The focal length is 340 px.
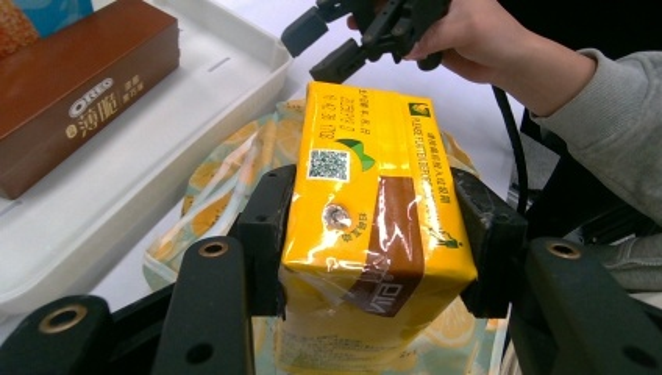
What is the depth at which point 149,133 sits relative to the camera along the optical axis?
29.1cm

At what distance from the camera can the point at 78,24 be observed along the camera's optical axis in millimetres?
261

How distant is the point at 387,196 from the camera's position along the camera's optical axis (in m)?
0.086

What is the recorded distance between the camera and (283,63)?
1.190 feet

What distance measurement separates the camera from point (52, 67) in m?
0.233

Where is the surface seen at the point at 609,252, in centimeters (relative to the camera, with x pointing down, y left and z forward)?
(8.0, -34.7, 41.8)

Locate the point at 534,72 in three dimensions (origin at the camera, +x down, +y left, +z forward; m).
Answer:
(-0.105, -0.186, 0.306)

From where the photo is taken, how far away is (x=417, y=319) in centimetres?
9.0

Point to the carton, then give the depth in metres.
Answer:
(367,194), 0.085 metres

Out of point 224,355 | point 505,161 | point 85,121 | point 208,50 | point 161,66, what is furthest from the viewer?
point 505,161

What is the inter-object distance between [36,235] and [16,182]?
0.038 meters

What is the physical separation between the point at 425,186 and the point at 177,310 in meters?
0.064

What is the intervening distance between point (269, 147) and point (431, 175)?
14.0cm

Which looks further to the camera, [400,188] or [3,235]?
[3,235]

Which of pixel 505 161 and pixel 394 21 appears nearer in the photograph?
pixel 394 21

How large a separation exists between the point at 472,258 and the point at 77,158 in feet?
0.967

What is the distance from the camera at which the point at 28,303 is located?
18.7 centimetres

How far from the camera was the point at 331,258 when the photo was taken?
0.073 meters
